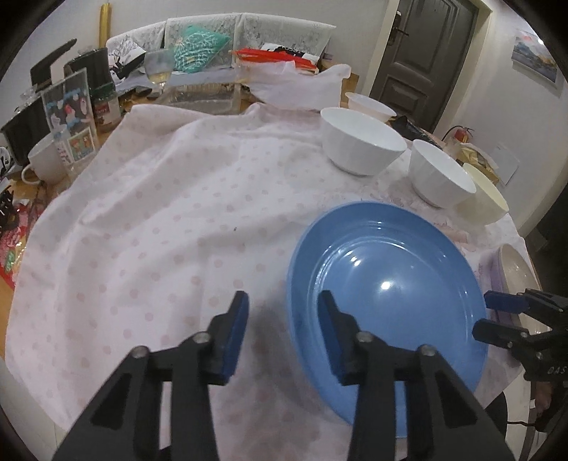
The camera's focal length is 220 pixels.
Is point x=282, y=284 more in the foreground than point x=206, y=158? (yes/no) yes
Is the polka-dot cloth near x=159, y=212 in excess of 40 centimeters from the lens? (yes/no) no
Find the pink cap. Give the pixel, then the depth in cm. I don't see the pink cap anywhere in the frame.
